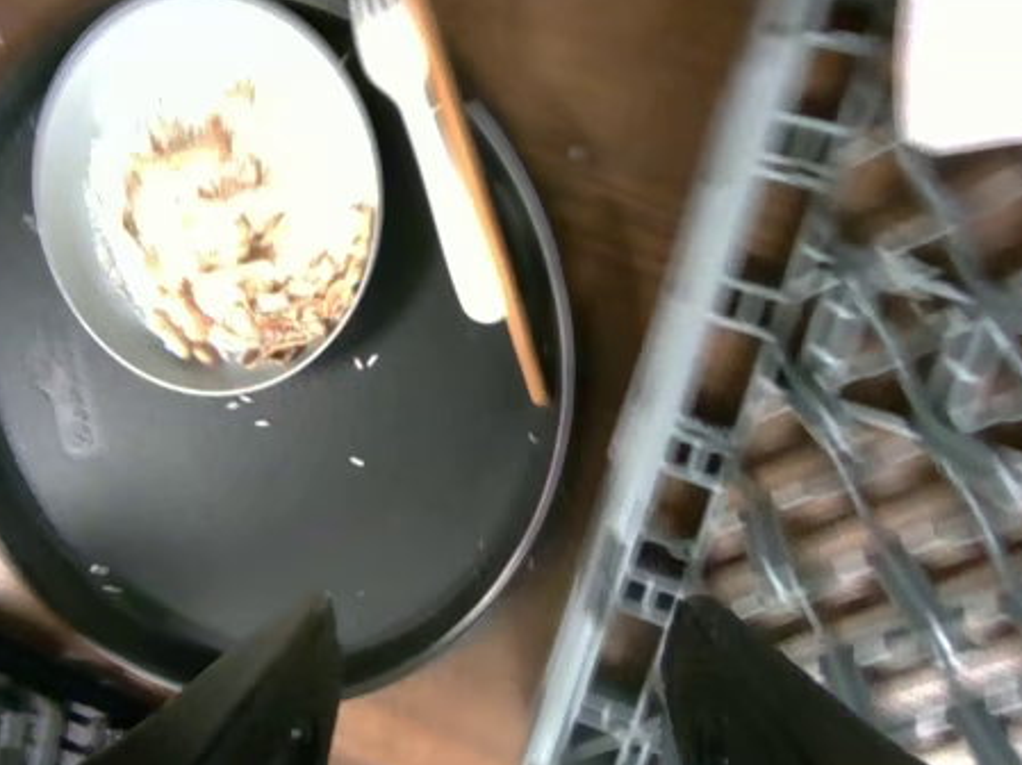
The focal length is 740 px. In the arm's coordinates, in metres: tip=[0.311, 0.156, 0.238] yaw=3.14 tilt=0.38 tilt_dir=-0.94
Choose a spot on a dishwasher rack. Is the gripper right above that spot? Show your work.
Dishwasher rack: pixel (922, 476)
Where the gripper would land: (632, 371)
Gap right in the image: about 0.119 m
Gap up in the image: about -0.039 m
Image right, in the arm's axes = (cos(yaw), sin(yaw)) = (cos(3.14), sin(3.14)) = (-1.000, 0.002)
Image up, in the arm's axes = (-sin(yaw), cos(yaw)) = (-0.002, -1.000)
Move = gap right * image right + gap up * image up = 0.119 * (-1.000, 0.002) + (-0.039) * (-0.002, -1.000) = (-0.119, 0.039) m
New position = tip + move = (0.311, 0.156) + (-0.119, 0.039) = (0.192, 0.195) m
Distance to move = sqrt((-0.119)^2 + 0.039^2) = 0.125 m
Lined up (within 0.02 m)? 0.125 >= 0.02, so no
